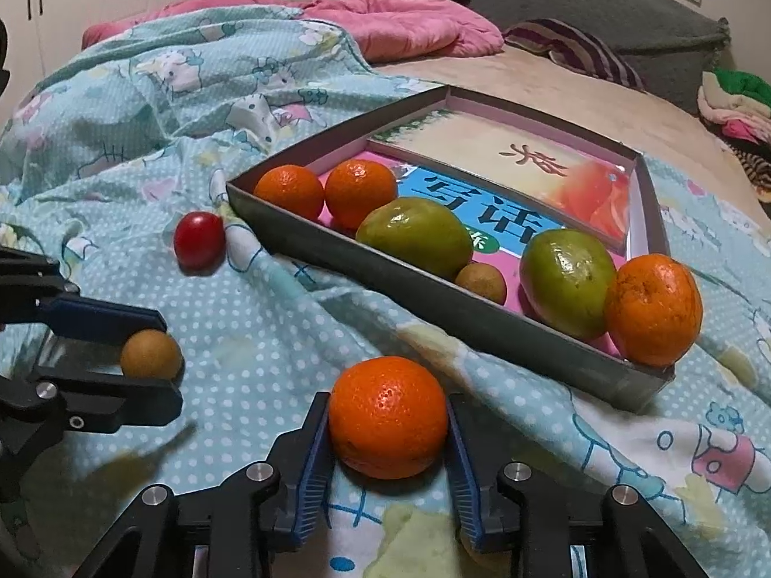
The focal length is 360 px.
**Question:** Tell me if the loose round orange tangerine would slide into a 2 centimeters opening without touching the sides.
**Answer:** No

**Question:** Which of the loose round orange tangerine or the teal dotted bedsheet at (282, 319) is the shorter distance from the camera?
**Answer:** loose round orange tangerine

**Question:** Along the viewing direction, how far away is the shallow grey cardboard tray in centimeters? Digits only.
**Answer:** 12.3

